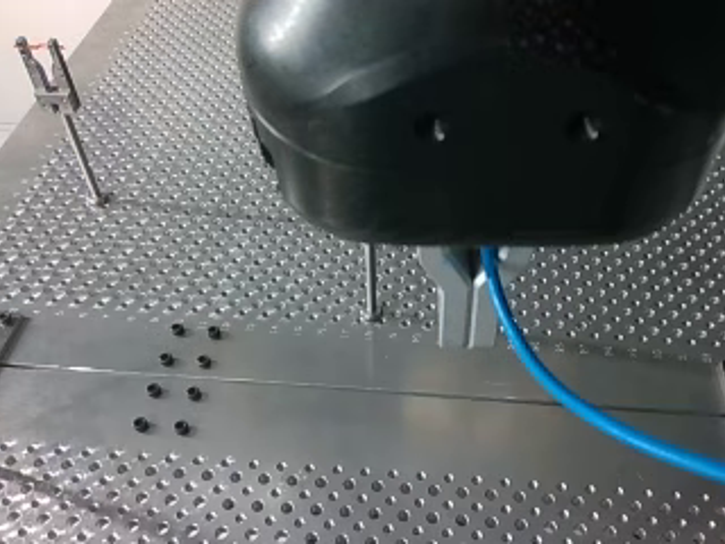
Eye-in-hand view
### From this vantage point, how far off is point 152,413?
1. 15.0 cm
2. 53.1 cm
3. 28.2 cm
2. 53.1 cm

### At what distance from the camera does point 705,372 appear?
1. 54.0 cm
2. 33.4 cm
1. 54.0 cm

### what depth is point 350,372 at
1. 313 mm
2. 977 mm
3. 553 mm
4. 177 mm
3. 553 mm

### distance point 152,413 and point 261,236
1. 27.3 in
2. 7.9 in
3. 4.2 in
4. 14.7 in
2. 7.9 in

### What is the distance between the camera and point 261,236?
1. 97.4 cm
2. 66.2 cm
2. 66.2 cm

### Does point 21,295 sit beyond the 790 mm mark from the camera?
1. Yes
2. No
2. No

